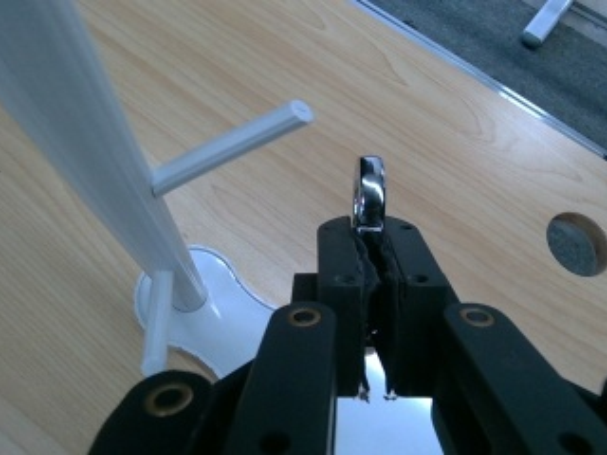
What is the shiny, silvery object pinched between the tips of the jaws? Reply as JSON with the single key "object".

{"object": "metal ring"}

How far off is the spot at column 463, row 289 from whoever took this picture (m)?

0.263

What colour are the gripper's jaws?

Black

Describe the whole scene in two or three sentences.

A black gripper holds a small shiny metal ring above a light wood-grain table. To the left stands a pale stand with a thick post, thin pegs sticking out from it and a flat, curvy-edged base. The table has a round hole on the right, and a dark grey carpeted floor shows beyond its edge.

